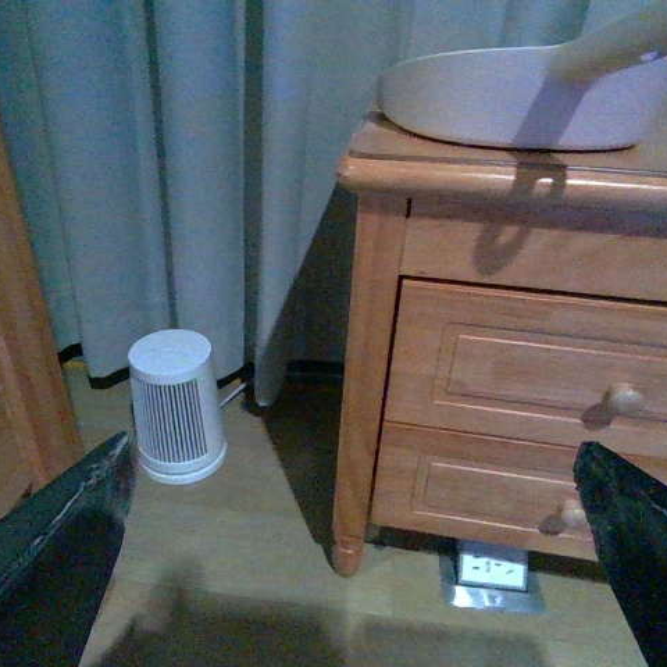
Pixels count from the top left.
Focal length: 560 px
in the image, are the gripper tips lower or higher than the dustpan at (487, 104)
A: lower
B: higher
A: lower
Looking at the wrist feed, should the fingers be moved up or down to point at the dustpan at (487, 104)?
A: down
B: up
B: up
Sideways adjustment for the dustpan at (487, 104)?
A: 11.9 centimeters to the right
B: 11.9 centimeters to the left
A: 11.9 centimeters to the right
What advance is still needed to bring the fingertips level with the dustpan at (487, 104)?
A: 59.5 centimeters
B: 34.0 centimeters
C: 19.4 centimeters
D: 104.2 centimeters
B: 34.0 centimeters
